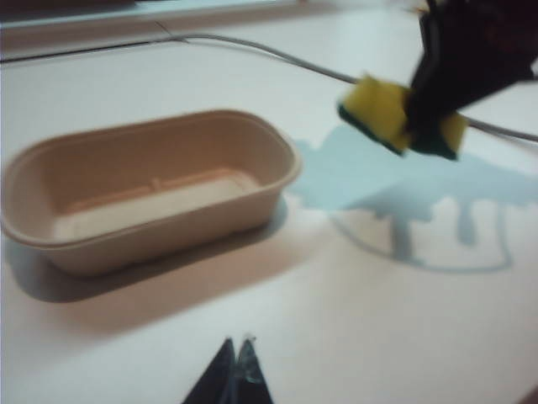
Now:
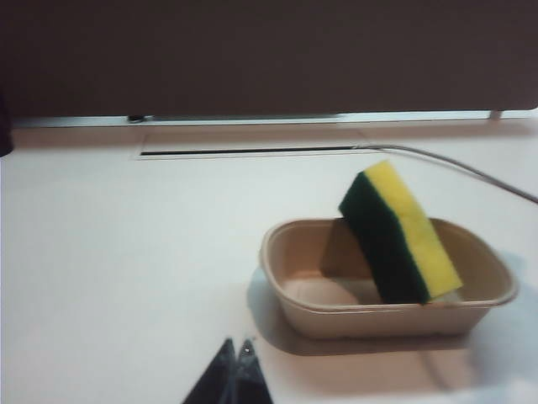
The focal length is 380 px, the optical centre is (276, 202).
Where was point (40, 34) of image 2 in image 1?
out of view
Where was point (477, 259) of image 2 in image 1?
[267, 144]
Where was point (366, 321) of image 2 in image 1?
[138, 241]
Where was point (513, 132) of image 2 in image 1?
[320, 10]
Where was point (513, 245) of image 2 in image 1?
[313, 123]
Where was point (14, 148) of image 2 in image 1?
out of view
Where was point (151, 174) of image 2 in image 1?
out of view
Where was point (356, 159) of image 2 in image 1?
[155, 57]
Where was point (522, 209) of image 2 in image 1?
[324, 87]
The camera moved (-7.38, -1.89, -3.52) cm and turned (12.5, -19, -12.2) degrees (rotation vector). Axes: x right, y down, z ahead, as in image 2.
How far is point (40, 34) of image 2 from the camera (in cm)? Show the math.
In image 1: out of view, so can't triangulate
Estimated depth ≈ 57.9 cm
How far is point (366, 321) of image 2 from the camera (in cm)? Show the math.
In image 1: (138, 241)
Lens distortion: small
Corrected for the turn = (138, 241) rotated by (-12.5, 19, 12.2) degrees = (253, 306)
Shift in x = 253 - 366 = -113 px
Pixels from centre = 253 - 276 = -23 px
Depth = (focal length * move right - pixels from centre * move ahead) / shift = (380 * (-7.38) - (-23) * (-3.52)) / (-113) = (-2804.4 - 80.96) / (-113) = -2885.36 / (-113) = 25.5 cm
